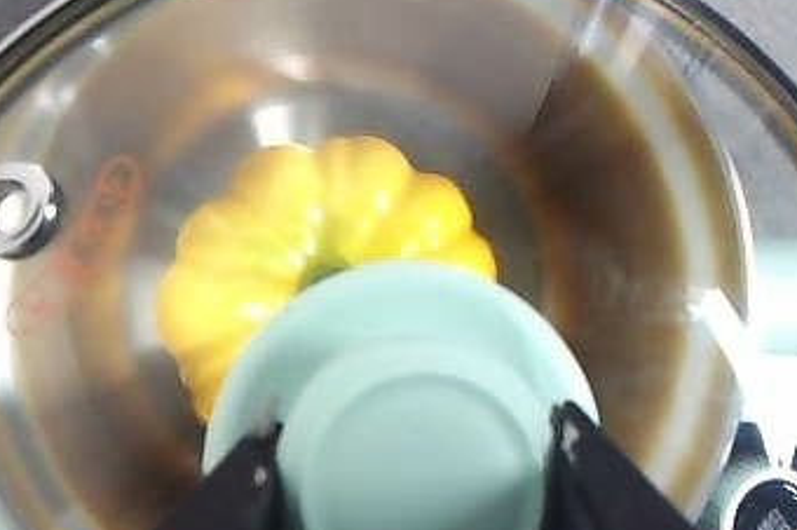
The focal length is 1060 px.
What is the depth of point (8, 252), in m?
0.15
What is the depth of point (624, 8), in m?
0.17
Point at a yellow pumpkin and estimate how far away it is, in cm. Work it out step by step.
Location: (303, 214)
Opposite edges: (157, 320), (448, 178)
Span in pixels = √((448 - 157)² + (320 - 178)²) = 324 px
Actual span ≈ 5.1 cm
Distance from the camera = focal length × actual span / span in pixels = 1060 × 5.1 / 324 = 16.7 cm
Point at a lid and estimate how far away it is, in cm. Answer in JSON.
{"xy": [310, 94], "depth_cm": 17.1}
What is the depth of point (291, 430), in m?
0.11
